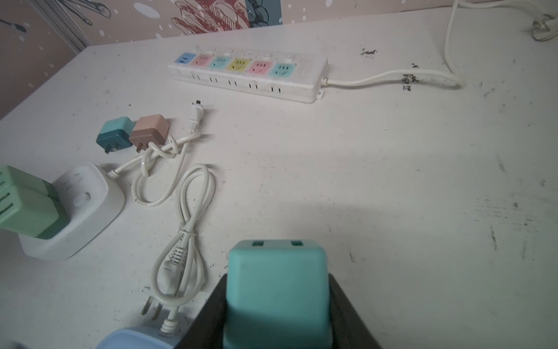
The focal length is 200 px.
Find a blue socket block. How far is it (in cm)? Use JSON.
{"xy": [113, 138], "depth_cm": 30.1}
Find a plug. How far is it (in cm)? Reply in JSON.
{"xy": [150, 130], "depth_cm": 29.1}
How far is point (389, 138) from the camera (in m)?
0.251
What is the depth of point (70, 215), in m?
0.225
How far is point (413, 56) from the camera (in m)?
0.328
